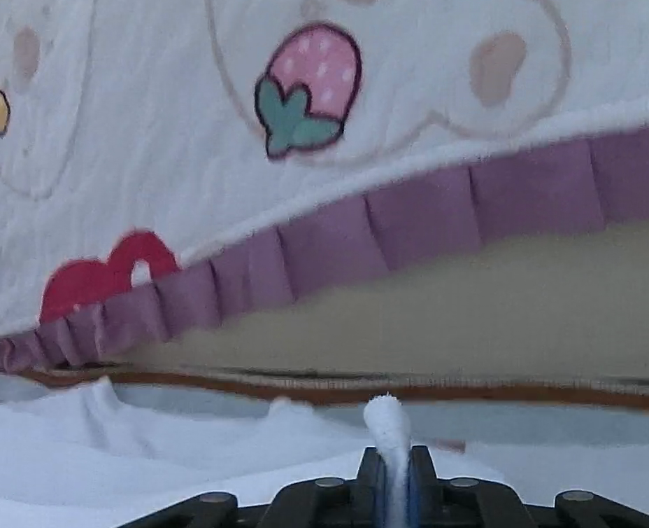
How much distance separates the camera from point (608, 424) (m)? 0.262m
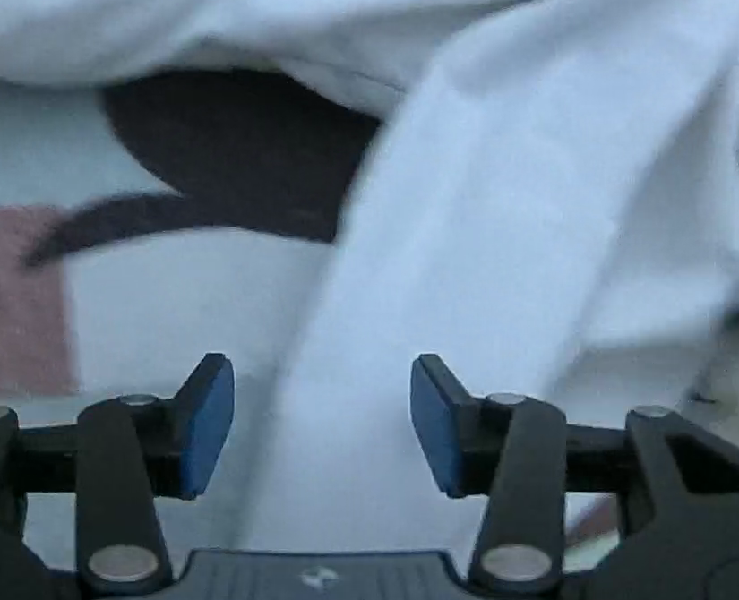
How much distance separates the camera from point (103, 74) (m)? 0.221m
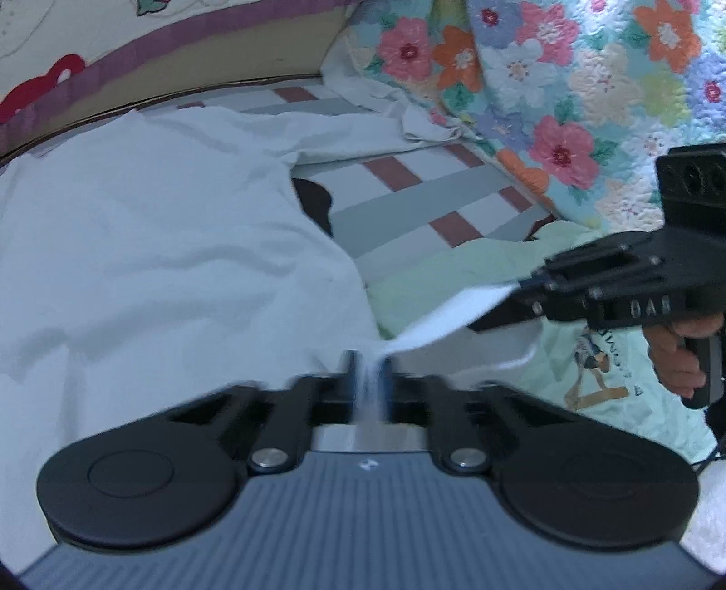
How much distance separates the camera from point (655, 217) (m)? 0.467m
